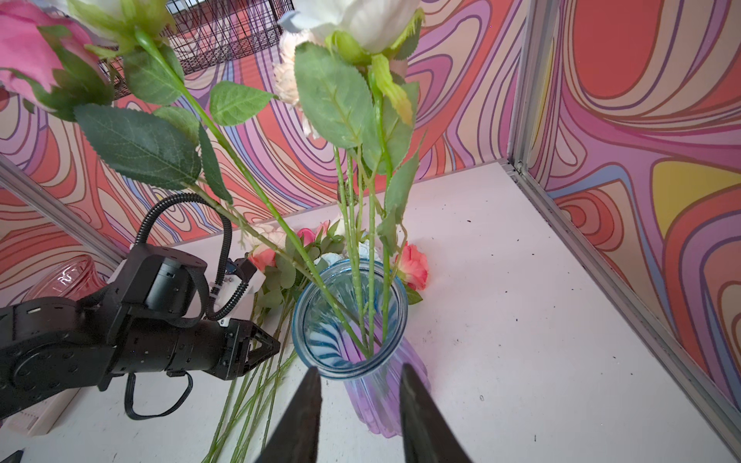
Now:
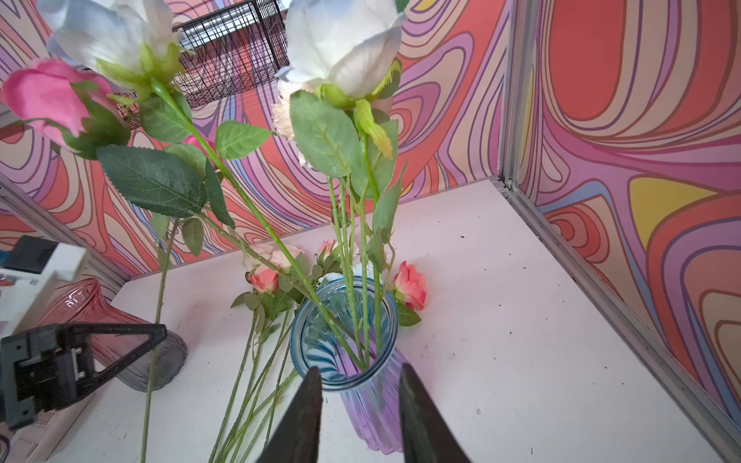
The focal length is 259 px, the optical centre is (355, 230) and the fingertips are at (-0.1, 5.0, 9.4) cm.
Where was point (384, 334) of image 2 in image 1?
[392, 321]
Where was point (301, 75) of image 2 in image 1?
[309, 20]
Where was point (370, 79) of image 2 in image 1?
[390, 28]
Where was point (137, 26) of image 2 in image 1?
out of view
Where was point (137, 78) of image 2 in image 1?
[117, 25]
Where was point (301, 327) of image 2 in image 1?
[303, 310]
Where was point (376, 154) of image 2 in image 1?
[392, 121]
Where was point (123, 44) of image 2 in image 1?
out of view
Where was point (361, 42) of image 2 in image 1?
out of view
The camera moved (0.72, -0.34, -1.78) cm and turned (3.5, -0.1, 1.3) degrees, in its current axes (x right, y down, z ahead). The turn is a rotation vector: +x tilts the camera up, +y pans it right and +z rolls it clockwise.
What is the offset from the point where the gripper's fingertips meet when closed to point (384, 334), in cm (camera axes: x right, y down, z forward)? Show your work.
In image 1: (392, 321)
Lens distortion: small, but non-square pixels can throw off triangulation
Depth ≈ 22.1 cm
Right of the camera ≈ 2.5 cm
Down from the camera ≈ 8.3 cm
From the fingertips = (right, down, depth) − fingertips = (2.5, 8.3, 22.1) − (-0.1, 5.0, 9.4) = (2.6, 3.3, 12.7) cm
Is that point where the fingertips would close? no
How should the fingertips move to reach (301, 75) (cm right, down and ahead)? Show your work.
In image 1: (309, 20)
Lens distortion: small
Corrected for the turn = (309, 20) rotated by (-3.5, 0.1, -1.3) degrees = (307, 46)
Parallax in y = 46 − 75 = -29 px
Pixels from centre = 46 − 230 = -184 px
Depth = (focal length × move down − pixels from centre × move ahead) / parallax = (259 × (-0.34) − (-184) × (-1.78)) / (-29) = (-88.06 − 327.52) / (-29) = -415.58 / (-29) = 14.3 cm
Right of the camera ≈ -3.0 cm
Down from the camera ≈ -8.0 cm
From the fingertips = (right, down, depth) − fingertips = (-3.0, -8.0, 14.3) − (-0.1, 5.0, 9.4) = (-2.9, -13.0, 4.9) cm
Is that point where the fingertips would close? no
